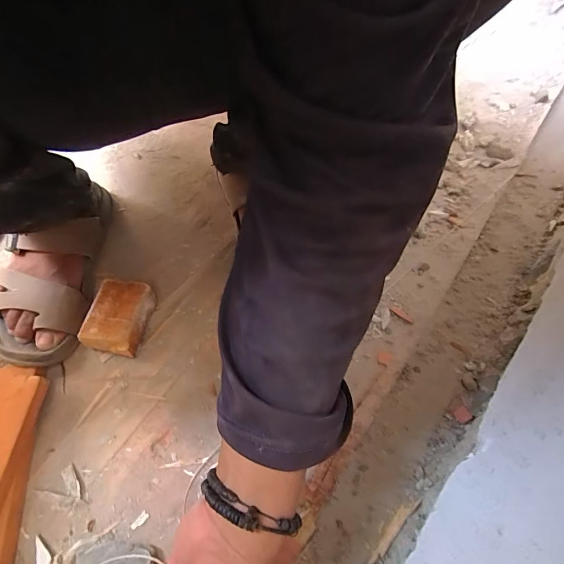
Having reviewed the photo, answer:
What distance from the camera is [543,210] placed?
51.4 cm

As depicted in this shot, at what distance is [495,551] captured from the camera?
0.15 metres

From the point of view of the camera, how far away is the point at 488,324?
1.380 ft

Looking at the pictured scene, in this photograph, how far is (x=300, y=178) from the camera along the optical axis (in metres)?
0.20

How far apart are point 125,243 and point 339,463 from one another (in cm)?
35.5

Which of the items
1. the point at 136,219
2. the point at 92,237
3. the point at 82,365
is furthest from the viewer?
the point at 136,219

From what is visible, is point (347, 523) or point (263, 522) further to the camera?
point (347, 523)

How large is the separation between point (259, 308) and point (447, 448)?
255mm

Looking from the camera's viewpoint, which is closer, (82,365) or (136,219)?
(82,365)

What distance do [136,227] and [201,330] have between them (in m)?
0.18

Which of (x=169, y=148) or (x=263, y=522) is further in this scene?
(x=169, y=148)

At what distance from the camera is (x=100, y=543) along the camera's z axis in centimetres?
29.9

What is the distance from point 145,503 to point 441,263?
39.4 centimetres

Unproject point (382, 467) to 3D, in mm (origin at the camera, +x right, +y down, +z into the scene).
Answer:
(89, 169, 349)

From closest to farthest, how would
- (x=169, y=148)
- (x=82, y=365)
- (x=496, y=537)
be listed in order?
(x=496, y=537), (x=82, y=365), (x=169, y=148)

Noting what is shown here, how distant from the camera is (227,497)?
21.9 centimetres

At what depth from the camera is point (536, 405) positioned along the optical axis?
20.4 centimetres

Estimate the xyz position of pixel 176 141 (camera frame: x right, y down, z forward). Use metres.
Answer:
(-0.162, -0.211, 0.570)

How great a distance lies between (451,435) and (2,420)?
0.41 m

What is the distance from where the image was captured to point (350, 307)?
21.0 centimetres

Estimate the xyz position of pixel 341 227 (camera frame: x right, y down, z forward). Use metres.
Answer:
(0.029, -0.027, 0.200)

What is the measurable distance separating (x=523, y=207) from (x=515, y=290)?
13.3cm

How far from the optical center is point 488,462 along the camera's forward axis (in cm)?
21.2
